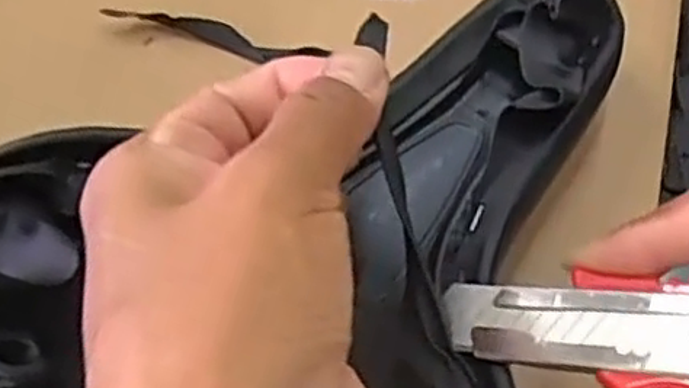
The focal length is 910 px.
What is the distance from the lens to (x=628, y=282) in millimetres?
206

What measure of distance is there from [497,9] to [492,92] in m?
0.03

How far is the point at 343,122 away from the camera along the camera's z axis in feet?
0.64

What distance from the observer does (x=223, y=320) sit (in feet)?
0.51

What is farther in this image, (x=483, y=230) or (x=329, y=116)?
(x=483, y=230)

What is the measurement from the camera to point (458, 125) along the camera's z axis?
278mm

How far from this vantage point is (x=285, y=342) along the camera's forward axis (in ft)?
0.52

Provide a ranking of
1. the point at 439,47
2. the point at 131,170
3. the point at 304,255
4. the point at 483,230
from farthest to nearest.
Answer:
1. the point at 439,47
2. the point at 483,230
3. the point at 131,170
4. the point at 304,255

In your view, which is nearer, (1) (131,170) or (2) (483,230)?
(1) (131,170)

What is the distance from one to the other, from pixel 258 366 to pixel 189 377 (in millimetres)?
11

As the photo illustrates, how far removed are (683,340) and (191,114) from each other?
0.12 meters

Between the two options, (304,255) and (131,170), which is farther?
(131,170)

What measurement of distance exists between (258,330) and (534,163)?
0.13 metres

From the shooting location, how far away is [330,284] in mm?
169

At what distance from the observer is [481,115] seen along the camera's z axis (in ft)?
0.92

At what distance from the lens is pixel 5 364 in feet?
0.71

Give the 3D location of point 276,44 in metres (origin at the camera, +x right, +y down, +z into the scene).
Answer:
(-0.023, -0.053, 0.331)

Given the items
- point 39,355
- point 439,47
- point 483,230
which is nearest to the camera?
point 39,355

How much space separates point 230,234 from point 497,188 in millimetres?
118

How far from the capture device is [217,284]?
15.6 cm

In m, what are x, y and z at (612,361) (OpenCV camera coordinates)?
(0.060, 0.037, 0.197)

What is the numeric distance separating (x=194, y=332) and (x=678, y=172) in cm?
21.4

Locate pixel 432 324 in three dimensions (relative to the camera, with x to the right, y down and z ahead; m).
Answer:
(0.022, 0.032, 0.220)
